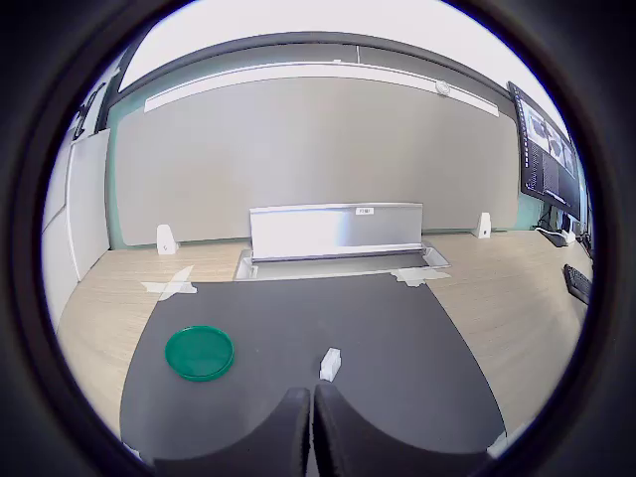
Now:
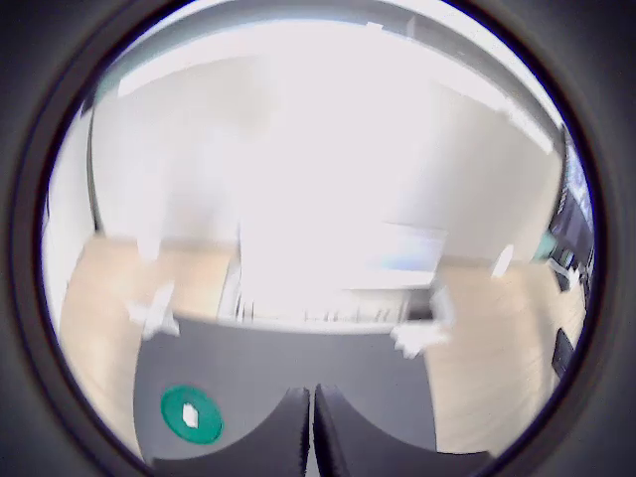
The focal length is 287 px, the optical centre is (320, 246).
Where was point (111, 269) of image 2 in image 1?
[129, 266]
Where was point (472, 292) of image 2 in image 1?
[461, 249]
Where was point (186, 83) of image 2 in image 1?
[205, 104]
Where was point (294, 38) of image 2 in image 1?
[281, 67]
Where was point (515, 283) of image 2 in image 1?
[503, 242]
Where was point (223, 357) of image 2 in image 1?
[238, 303]
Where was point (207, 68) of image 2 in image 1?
[221, 92]
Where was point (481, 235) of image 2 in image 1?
[456, 204]
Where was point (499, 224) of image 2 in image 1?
[470, 192]
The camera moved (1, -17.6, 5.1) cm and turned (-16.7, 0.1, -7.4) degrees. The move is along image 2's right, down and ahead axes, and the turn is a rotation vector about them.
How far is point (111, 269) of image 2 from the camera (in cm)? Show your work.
Same point in image 1: (129, 266)
Lens distortion: too large to triangulate
Depth by eye ~ 35.9 cm
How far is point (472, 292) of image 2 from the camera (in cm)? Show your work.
Same point in image 1: (461, 249)
Lens distortion: too large to triangulate
Depth by eye ~ 40.6 cm
